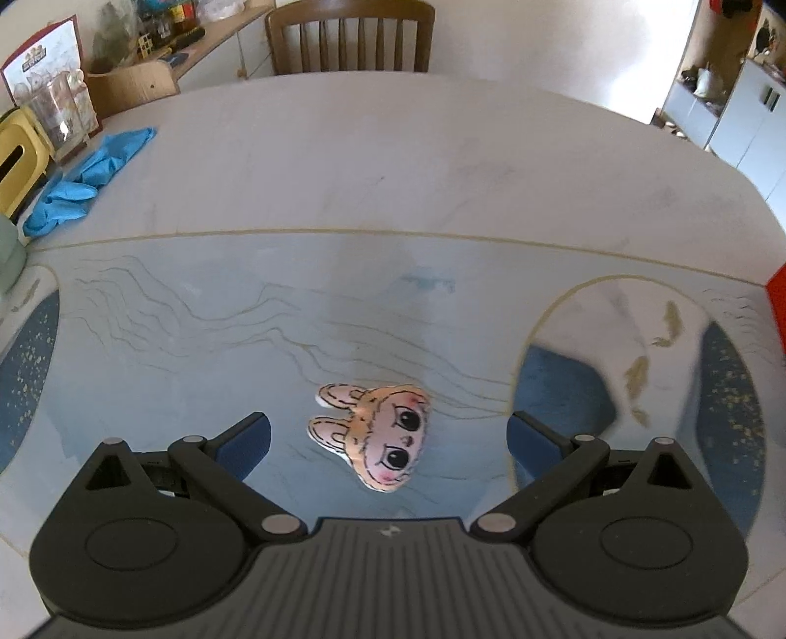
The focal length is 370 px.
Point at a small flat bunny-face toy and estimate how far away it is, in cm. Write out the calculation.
Location: (375, 437)
Edge pixels: (314, 418), (422, 445)
Apparent size = sqrt((422 - 314)**2 + (445 - 418)**2) = 111 px
Physical size ~ 5.2 cm
Depth = focal length * physical size / apparent size = 370 * 5.2 / 111 = 17.3 cm
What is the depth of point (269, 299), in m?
0.230
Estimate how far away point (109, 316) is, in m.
0.226
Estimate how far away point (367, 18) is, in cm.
72.4
